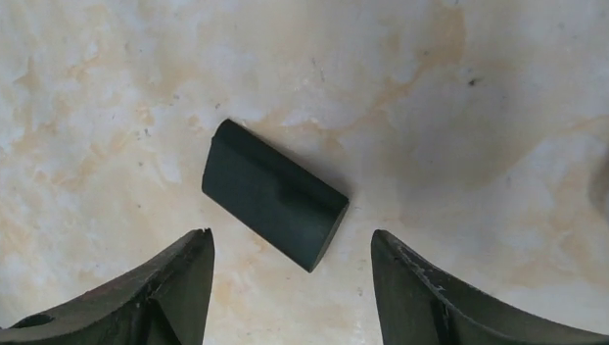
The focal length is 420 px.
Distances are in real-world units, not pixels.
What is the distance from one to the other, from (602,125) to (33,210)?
1.009 feet

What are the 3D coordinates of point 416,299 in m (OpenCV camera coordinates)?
(0.024, 0.027, 0.091)

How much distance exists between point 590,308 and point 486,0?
4.08 inches

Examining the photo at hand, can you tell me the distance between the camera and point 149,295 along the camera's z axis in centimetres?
8.7

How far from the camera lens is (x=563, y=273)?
0.14 m

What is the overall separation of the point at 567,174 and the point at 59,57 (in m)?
0.23

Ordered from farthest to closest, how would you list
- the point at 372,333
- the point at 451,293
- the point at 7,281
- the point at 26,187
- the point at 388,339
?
the point at 7,281, the point at 26,187, the point at 372,333, the point at 388,339, the point at 451,293

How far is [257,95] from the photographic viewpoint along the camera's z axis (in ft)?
0.55

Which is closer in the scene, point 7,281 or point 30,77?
point 30,77

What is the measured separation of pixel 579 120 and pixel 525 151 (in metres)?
0.02

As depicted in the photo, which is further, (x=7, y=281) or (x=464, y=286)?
(x=7, y=281)

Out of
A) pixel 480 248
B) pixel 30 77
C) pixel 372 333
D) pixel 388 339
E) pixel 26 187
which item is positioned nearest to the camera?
pixel 388 339

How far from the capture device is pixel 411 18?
13.1 cm

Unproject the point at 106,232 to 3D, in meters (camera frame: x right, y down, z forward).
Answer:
(-0.117, 0.035, 0.246)

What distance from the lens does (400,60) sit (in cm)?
13.7

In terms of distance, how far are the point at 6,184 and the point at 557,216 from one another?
316 mm

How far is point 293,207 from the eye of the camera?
165 mm

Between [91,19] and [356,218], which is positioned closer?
[356,218]

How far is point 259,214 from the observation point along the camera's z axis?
0.17 m

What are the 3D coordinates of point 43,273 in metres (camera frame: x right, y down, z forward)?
(-0.189, 0.074, 0.302)

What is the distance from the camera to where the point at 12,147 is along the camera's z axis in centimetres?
26.0

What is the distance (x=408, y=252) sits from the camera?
0.12 m

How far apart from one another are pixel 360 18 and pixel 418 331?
97 millimetres
